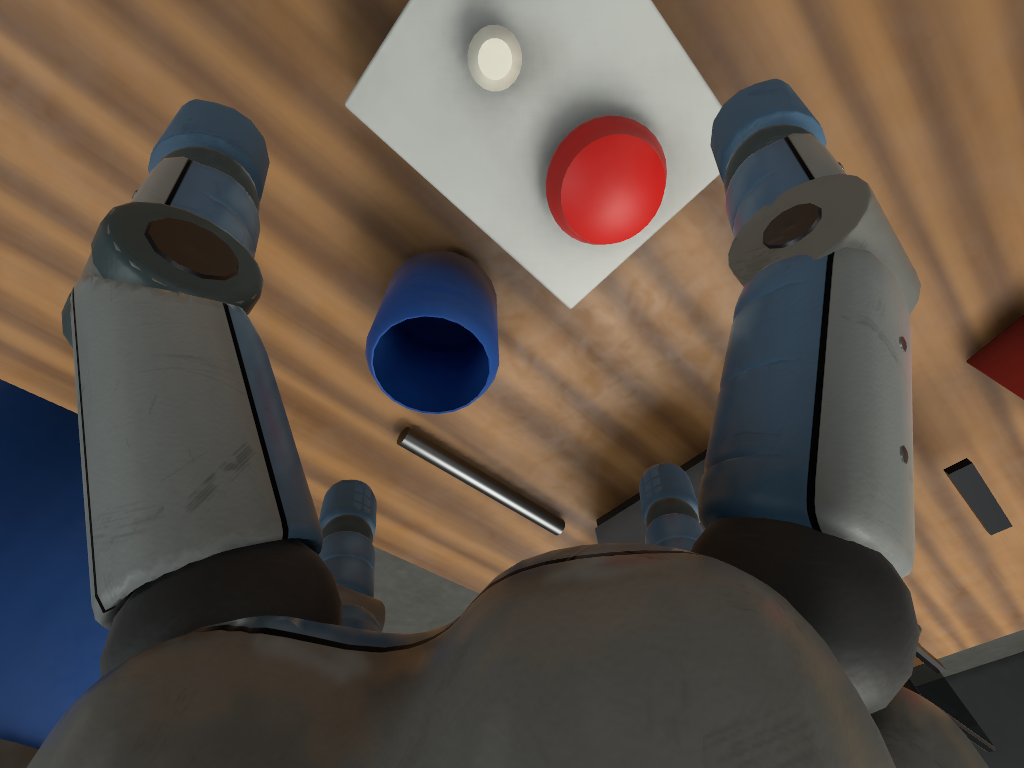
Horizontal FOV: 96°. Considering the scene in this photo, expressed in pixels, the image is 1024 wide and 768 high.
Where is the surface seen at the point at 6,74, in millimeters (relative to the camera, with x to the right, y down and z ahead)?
(-300, -184, 272)

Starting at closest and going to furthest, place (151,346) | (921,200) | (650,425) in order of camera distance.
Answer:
(151,346) < (921,200) < (650,425)

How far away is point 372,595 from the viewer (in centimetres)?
14.8

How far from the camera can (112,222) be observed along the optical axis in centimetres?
6.3

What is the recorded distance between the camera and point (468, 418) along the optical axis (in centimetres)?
44.5

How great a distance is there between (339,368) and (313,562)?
1.232 feet

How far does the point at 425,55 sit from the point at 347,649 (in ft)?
0.88

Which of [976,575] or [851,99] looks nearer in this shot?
[851,99]

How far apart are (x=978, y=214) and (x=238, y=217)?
1.617 feet

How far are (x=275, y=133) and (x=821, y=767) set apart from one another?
36.9 cm

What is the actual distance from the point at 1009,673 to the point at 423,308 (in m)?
4.23

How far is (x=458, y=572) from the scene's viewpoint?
0.60m

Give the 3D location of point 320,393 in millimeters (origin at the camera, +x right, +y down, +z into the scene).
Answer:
(-175, 9, 420)

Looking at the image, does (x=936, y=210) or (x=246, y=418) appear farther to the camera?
(x=936, y=210)

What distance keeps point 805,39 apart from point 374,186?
0.29 m

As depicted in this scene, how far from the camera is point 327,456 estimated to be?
0.47m

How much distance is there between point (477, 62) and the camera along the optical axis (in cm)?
21.4

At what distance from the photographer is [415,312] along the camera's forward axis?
268 millimetres

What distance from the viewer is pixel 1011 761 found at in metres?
2.53

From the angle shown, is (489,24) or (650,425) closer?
(489,24)

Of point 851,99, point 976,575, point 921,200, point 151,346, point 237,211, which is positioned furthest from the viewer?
point 976,575

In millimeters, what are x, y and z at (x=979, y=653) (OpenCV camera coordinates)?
(2753, 1587, 2700)

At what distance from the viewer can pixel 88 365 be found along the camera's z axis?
0.187 feet
